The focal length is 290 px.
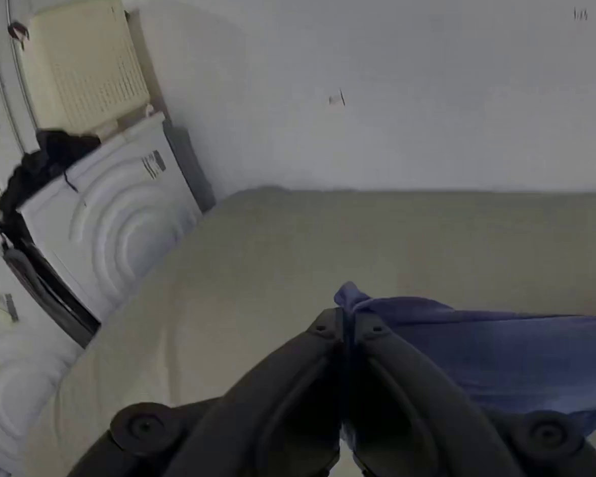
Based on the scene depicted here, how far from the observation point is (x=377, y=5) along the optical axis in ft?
1.569

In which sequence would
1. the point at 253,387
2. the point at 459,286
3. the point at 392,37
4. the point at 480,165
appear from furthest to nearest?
the point at 480,165, the point at 392,37, the point at 459,286, the point at 253,387

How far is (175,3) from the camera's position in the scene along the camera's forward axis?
0.670 meters

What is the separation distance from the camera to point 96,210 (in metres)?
0.712

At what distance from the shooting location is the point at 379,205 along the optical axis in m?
0.673

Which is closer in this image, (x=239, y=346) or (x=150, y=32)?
(x=239, y=346)

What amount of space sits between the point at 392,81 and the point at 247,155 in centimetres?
55.2

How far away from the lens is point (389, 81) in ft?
1.945

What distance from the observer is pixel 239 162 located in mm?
996

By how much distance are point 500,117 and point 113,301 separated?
118.2cm

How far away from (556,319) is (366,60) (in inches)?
26.22

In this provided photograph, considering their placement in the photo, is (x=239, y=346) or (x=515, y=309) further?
(x=239, y=346)

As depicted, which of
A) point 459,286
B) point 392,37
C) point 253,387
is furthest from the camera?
point 392,37

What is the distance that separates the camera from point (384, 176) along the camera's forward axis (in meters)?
0.780

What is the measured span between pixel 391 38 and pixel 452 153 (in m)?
0.333

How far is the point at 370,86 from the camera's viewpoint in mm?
623

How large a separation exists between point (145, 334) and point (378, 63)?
794mm

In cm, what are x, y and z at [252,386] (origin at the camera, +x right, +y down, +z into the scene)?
(-1.3, 4.0, 7.2)

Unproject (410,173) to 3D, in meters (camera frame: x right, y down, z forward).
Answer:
(0.310, -0.176, 0.735)

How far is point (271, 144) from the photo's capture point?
0.882 metres

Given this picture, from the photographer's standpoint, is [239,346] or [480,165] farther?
[480,165]

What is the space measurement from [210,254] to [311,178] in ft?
1.335

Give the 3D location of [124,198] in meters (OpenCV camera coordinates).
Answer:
(-0.544, -0.102, 0.795)
